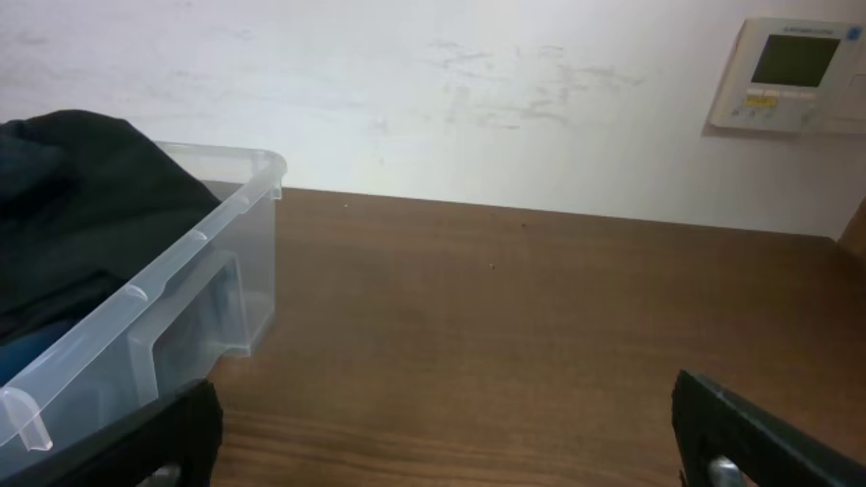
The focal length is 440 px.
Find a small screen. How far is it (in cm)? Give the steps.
Pixel: (793, 75)
Edge pixels: (761, 58), (830, 63)
Apparent size = sqrt((830 - 761)^2 + (63 - 58)^2) = 69 px
Actual size: about 7.9 cm
Distance = focal length * actual size / apparent size = 440 * 7.9 / 69 = 50.4 cm
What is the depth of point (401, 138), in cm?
58.8
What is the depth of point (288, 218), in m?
0.541
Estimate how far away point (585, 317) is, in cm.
41.0
